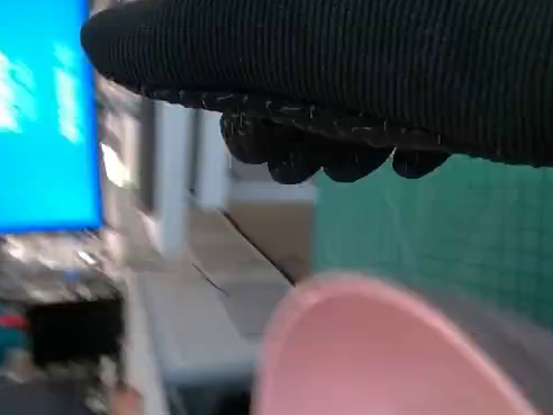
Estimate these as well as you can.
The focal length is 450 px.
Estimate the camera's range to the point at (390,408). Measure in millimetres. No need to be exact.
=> 203 mm
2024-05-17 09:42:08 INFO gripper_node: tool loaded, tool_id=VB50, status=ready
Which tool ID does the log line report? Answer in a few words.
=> VB50
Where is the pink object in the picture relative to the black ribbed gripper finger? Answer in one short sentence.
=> The pink object is below the black ribbed gripper finger.
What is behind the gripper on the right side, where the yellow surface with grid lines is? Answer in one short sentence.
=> The surface with grid lines on the right is green, not yellow.
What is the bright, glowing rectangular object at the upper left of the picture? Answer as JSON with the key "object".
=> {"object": "screen"}
